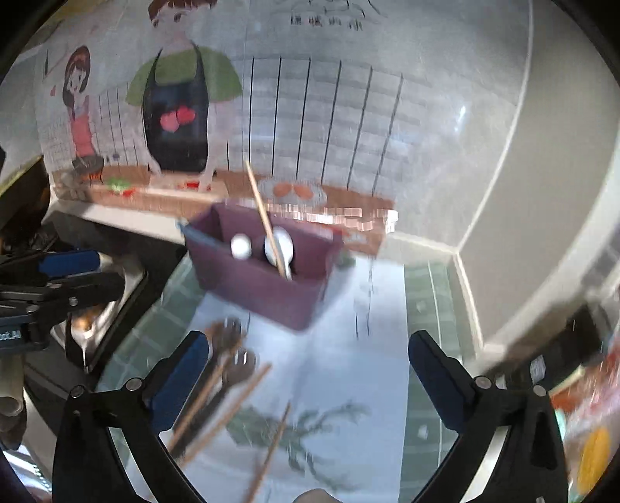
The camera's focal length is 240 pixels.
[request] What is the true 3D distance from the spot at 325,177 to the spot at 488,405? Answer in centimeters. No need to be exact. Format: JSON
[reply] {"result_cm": 35}
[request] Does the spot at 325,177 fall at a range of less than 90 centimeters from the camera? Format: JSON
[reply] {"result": true}
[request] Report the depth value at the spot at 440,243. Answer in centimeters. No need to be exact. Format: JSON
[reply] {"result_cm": 38}
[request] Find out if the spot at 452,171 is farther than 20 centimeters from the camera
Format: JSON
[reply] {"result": true}
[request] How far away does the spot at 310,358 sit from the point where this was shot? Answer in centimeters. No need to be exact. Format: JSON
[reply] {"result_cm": 28}
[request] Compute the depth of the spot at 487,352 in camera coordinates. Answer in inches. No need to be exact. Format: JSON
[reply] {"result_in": 9}
